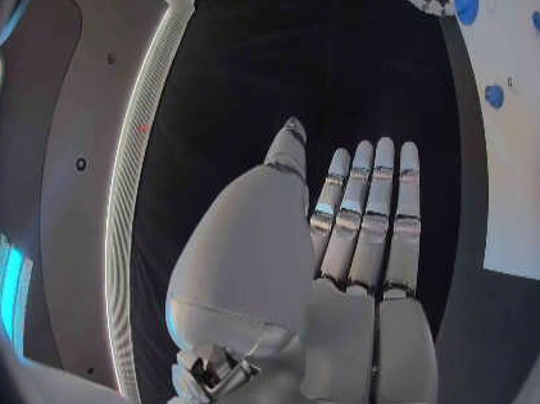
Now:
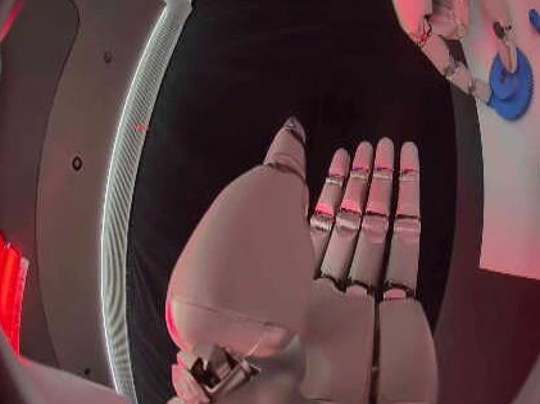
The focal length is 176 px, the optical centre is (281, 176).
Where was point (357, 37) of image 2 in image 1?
[358, 37]
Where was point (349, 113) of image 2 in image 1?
[351, 113]
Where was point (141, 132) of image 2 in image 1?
[145, 132]
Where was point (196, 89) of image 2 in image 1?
[199, 90]
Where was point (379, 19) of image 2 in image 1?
[380, 19]
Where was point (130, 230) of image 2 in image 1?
[133, 231]
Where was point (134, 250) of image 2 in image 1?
[137, 252]
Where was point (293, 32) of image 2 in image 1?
[294, 33]
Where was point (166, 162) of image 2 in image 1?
[169, 162]
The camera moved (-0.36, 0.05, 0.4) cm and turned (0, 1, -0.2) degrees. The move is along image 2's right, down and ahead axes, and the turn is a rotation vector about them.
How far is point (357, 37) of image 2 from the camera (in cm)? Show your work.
Same point in image 1: (358, 37)
Lens distortion: too large to triangulate
Depth by eye ≈ 66.7 cm
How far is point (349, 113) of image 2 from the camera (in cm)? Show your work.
Same point in image 1: (351, 113)
Lens distortion: too large to triangulate
Depth by eye ≈ 60.4 cm
